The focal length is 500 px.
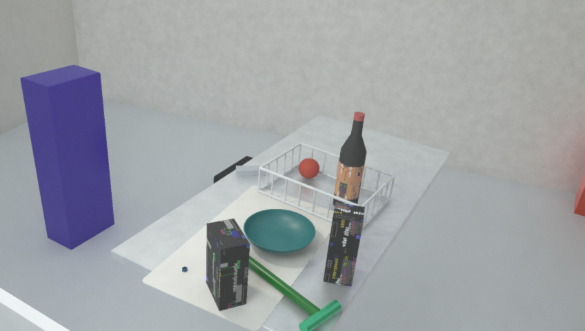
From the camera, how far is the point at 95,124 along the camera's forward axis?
243.6 centimetres

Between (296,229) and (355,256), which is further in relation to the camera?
(296,229)

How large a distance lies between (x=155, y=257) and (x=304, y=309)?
15.84 inches

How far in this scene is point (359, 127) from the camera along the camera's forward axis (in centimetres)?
140.0

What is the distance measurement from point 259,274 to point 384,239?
0.396 meters

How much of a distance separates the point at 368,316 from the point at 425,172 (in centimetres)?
87.3

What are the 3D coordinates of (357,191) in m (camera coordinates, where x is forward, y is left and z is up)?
(1.479, -0.192, -0.077)

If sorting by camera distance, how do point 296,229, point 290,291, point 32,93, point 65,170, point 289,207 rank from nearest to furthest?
point 290,291, point 296,229, point 289,207, point 32,93, point 65,170

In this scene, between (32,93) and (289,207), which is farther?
(32,93)

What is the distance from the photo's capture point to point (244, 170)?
64.26 inches

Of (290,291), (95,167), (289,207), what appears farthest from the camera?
(95,167)

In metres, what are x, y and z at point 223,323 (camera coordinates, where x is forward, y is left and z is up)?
(2.201, 0.304, -0.699)

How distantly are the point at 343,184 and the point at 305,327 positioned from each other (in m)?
0.524

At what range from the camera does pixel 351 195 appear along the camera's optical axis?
1.477m

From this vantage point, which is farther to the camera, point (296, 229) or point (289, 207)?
point (289, 207)

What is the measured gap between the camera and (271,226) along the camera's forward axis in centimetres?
137.8

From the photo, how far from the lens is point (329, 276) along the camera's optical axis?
3.939 feet

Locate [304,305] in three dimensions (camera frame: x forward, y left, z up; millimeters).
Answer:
(1100, -27, -310)

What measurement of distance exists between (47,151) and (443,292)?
2.044m

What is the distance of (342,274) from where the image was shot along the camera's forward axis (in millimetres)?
1190

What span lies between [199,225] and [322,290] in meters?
0.404

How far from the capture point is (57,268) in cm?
241.7

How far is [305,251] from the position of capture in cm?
130.8
